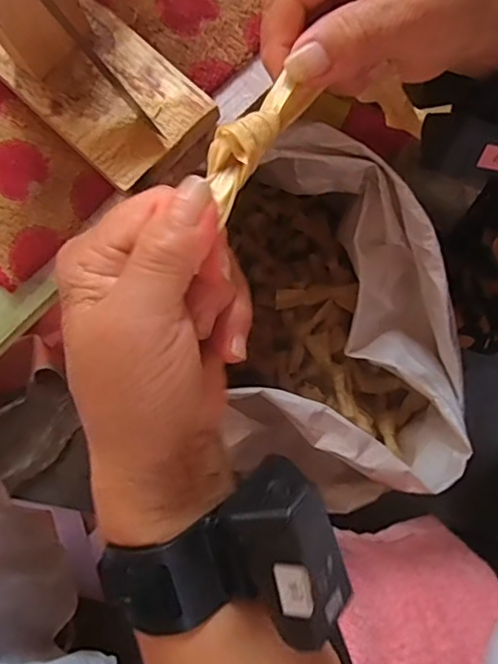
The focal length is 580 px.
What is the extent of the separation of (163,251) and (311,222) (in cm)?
40.9

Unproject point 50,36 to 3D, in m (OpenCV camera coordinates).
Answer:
(-0.102, -0.153, 0.290)

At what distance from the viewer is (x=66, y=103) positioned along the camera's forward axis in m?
0.31

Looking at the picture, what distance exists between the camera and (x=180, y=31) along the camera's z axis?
1.091 feet

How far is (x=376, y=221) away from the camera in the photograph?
484mm

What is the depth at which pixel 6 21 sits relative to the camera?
0.27 m

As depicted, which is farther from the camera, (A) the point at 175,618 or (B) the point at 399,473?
(B) the point at 399,473

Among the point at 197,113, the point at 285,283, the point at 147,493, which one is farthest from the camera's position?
the point at 285,283

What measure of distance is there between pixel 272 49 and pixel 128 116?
117mm

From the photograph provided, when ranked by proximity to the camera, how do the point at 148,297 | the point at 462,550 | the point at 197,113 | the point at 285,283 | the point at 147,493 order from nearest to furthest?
the point at 148,297, the point at 147,493, the point at 197,113, the point at 462,550, the point at 285,283

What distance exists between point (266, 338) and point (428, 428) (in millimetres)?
164

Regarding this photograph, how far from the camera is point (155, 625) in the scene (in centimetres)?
22.9

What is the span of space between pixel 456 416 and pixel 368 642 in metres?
0.20

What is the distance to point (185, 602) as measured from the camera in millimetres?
227

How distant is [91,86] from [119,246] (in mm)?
154

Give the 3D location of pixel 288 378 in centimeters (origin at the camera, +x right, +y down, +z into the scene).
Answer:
(3.6, 4.0, 52.2)

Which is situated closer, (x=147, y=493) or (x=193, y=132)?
(x=147, y=493)

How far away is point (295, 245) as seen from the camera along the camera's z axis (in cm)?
58.4

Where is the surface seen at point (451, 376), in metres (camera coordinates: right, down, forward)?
(0.172, 0.036, 0.488)

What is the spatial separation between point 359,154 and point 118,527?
0.32m

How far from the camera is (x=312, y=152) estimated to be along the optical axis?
0.42 m

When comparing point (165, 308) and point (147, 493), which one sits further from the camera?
point (147, 493)

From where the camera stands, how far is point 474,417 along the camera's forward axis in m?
0.76
